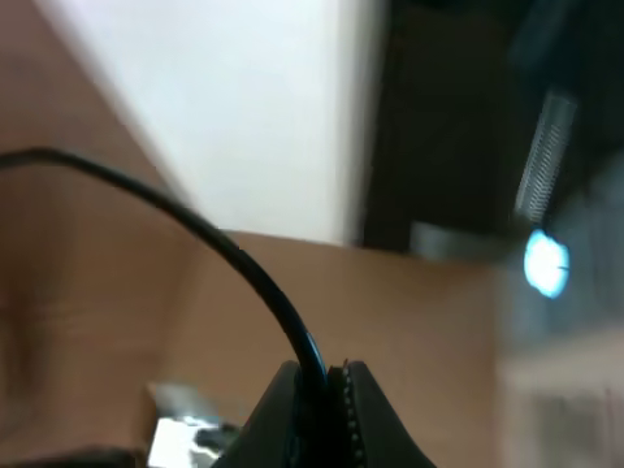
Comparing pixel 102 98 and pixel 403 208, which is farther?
pixel 403 208

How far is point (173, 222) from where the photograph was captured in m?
0.96

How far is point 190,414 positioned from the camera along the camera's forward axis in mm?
261

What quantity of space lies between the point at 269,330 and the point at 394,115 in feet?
2.17

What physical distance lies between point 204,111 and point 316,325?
0.57 metres

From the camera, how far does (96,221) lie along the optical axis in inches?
26.61

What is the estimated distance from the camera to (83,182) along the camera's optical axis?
0.63 meters

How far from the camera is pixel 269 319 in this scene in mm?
1023

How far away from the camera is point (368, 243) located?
1.08 m

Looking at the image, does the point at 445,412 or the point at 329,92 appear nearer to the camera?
the point at 329,92

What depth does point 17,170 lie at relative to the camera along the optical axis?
1.667 ft

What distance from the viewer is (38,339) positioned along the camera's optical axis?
585mm

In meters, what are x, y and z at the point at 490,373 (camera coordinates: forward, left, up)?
(0.941, -0.406, -0.317)

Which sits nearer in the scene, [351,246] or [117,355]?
[117,355]

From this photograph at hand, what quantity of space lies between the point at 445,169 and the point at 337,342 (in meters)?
0.56

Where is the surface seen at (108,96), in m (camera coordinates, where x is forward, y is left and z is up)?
(0.658, 0.314, 0.212)

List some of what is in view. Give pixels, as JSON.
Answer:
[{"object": "black cable", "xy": [167, 195]}]

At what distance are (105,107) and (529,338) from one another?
2124 millimetres
